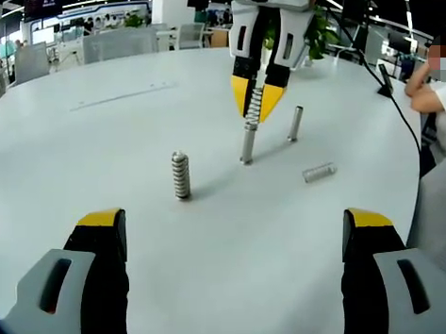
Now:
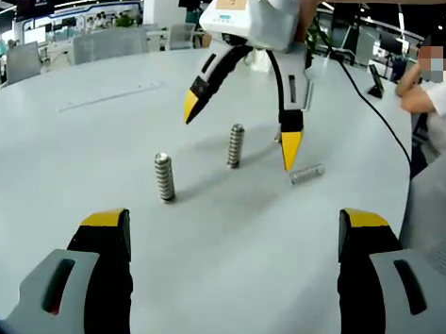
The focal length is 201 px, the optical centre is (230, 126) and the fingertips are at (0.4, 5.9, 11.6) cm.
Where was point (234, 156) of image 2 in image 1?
[247, 153]
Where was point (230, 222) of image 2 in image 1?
[243, 220]
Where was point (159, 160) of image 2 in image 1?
[176, 158]
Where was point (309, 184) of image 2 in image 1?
[322, 182]
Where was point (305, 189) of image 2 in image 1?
[317, 187]
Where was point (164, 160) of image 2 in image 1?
[181, 158]
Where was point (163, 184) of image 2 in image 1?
[179, 182]
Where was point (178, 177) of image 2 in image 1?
[194, 176]
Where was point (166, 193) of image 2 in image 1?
[182, 191]
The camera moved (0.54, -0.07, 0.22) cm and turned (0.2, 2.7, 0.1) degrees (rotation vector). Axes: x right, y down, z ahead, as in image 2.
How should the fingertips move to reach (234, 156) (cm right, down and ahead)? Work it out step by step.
Same point in image 1: (247, 153)
Lens distortion: small
With the camera's turn undone = (247, 153) rotated by (-0.2, -2.7, -0.1) degrees = (238, 154)
Disparity in x = 238 - 234 = 4 px, too small to triangulate
Depth ≈ 24.5 cm
Right of the camera = (x - centre x) × depth / focal length = (234 - 230) × 24.5 / 201 = 0.5 cm
Down from the camera = (y - centre y) × depth / focal length = (156 - 126) × 24.5 / 201 = 3.7 cm
From the fingertips = (right, down, depth) - fingertips = (0.5, 3.7, 24.5) - (0.4, 5.9, 11.6) = (0.1, -2.2, 12.9) cm
Is that point where the fingertips would close? no
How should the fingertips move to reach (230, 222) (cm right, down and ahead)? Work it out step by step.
Same point in image 1: (243, 220)
Lens distortion: small
With the camera's turn undone = (243, 220) rotated by (-0.2, -2.7, -0.1) degrees = (234, 221)
Disparity in x = 234 - 230 = 4 px, too small to triangulate
Depth ≈ 17.8 cm
Right of the camera ≈ 0.0 cm
Down from the camera ≈ 9.3 cm
From the fingertips = (right, down, depth) - fingertips = (0.0, 9.3, 17.8) - (0.4, 5.9, 11.6) = (-0.4, 3.4, 6.2) cm
Is that point where the fingertips would close? no
